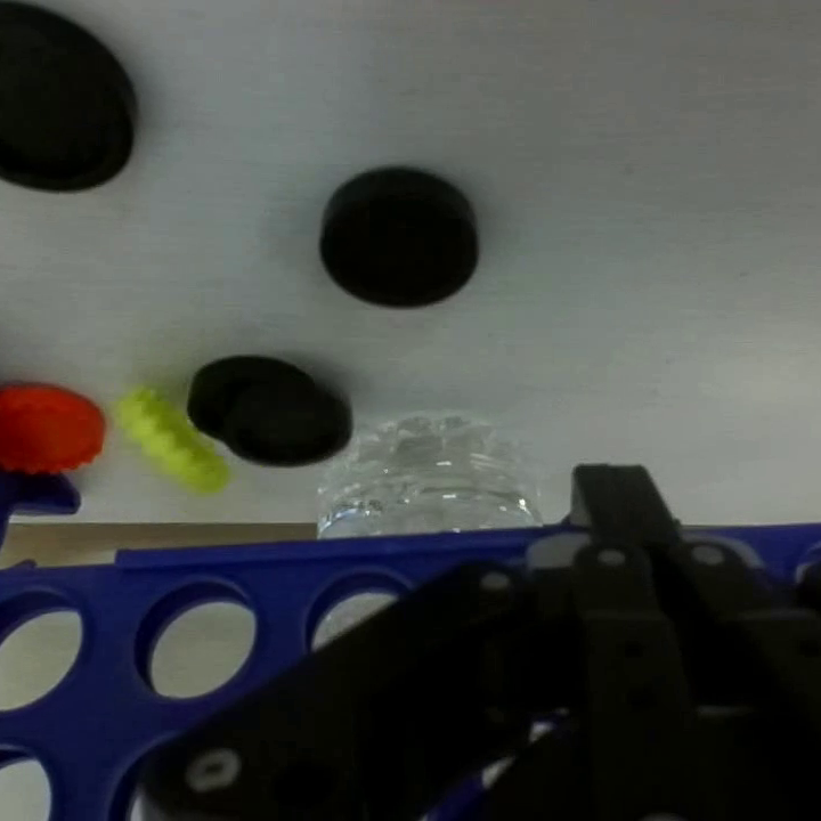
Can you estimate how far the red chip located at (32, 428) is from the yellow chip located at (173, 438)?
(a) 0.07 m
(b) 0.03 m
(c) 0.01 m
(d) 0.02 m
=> b
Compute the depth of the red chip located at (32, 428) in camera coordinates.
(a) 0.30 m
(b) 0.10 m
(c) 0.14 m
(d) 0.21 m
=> d
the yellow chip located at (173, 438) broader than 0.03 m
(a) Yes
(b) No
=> b
